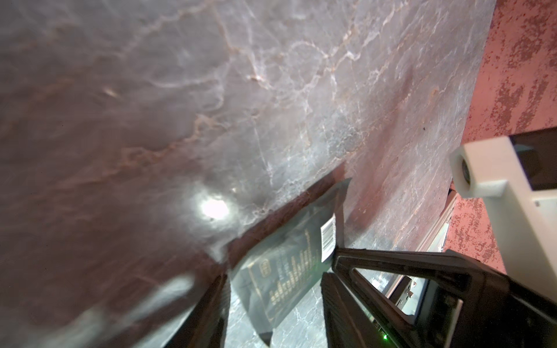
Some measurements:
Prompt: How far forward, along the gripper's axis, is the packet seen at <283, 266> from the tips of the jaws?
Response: 1.9 cm

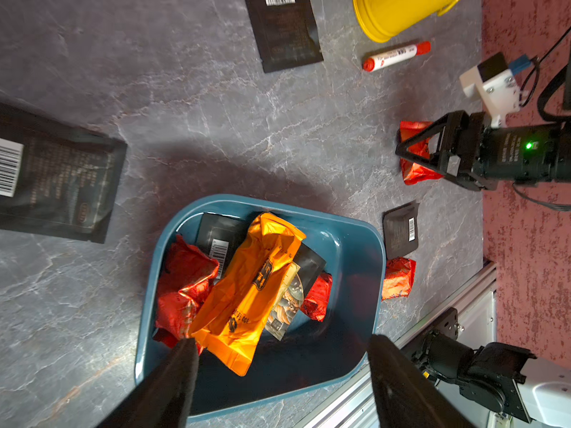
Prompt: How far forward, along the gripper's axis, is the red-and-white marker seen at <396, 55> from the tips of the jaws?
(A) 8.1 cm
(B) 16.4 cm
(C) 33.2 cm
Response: (C)

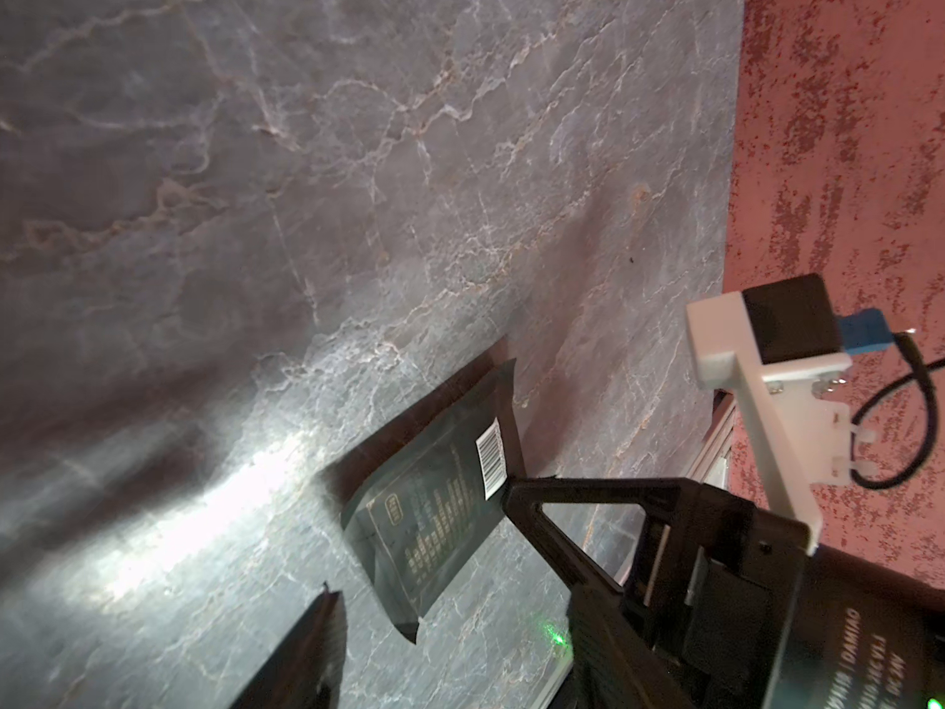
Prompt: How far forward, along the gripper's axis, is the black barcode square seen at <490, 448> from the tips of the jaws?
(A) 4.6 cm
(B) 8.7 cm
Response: (B)

